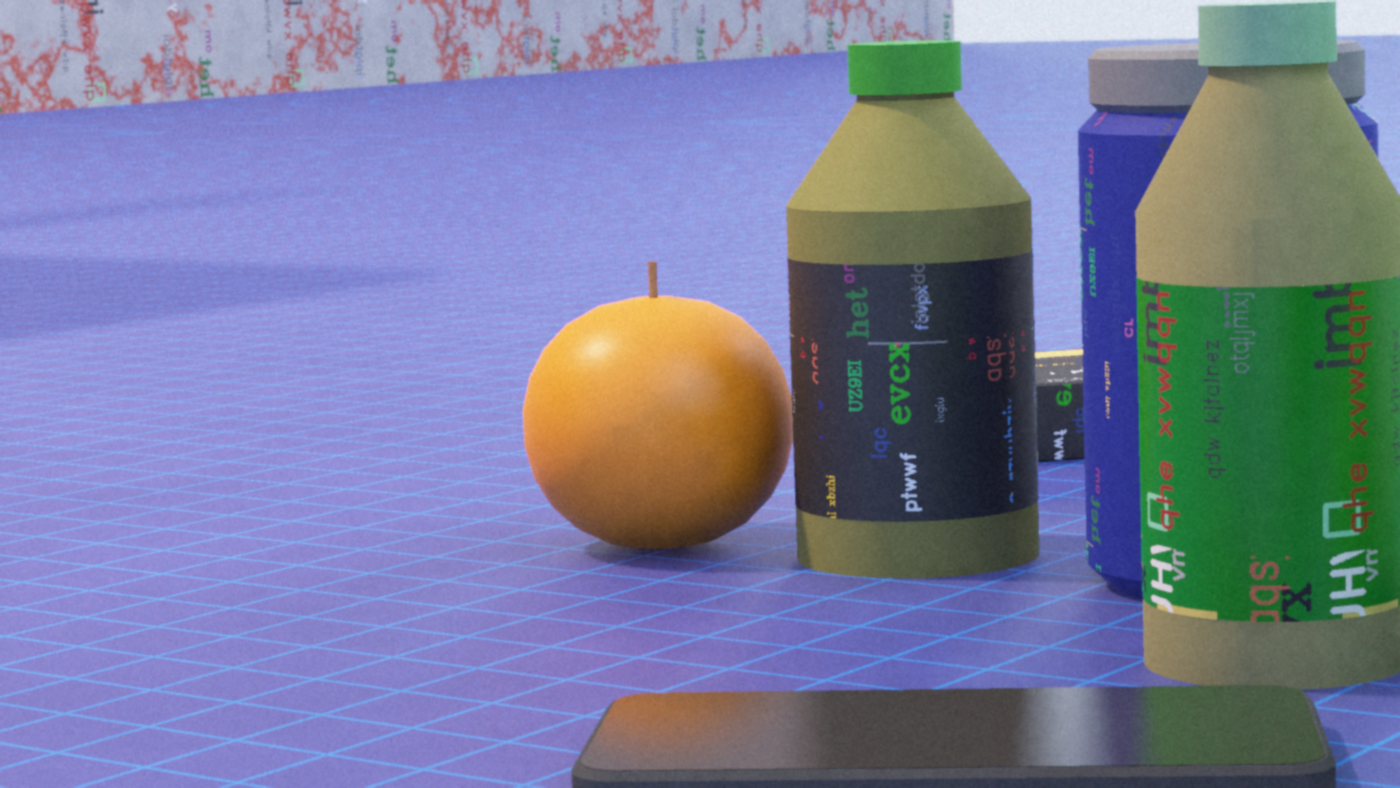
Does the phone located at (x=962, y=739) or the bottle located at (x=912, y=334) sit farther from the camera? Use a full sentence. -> In terms of distance to the camera, between the phone located at (x=962, y=739) and the bottle located at (x=912, y=334) the larger belongs to the bottle.
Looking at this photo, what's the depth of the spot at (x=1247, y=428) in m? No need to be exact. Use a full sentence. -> The spot at (x=1247, y=428) sits 0.70 metres from the camera.
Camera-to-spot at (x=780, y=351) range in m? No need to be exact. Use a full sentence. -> The spot at (x=780, y=351) lies at roughly 1.35 metres from the camera.
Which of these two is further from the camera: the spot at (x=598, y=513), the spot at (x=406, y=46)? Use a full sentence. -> Of the spot at (x=598, y=513) and the spot at (x=406, y=46), the more distant from the viewpoint is the spot at (x=406, y=46).
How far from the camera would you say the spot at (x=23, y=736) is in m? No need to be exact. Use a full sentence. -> The range from the camera to the spot at (x=23, y=736) is 0.70 metres.
